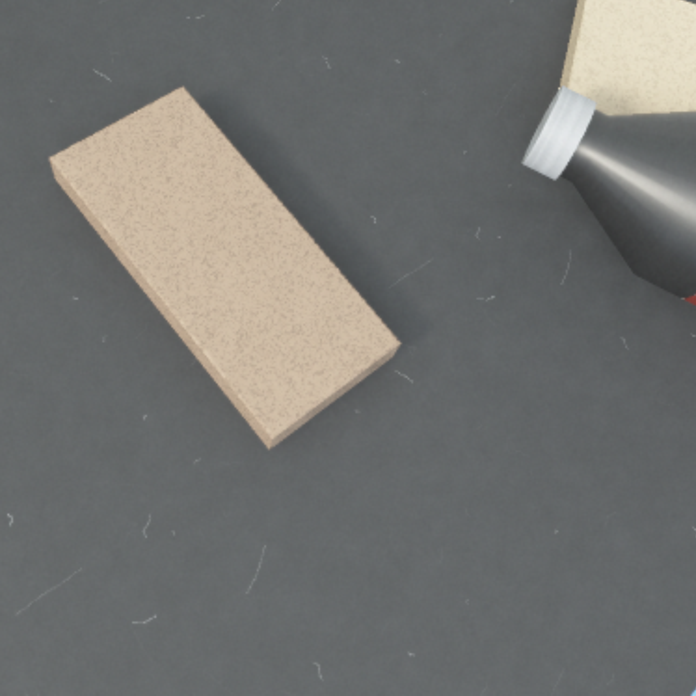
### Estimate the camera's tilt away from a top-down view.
about 22°

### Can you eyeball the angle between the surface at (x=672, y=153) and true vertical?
about 58°

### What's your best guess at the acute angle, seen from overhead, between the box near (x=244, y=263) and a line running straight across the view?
about 50°

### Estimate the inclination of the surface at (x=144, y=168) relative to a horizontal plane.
about 0°

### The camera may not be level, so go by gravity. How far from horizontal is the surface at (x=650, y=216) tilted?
about 68°

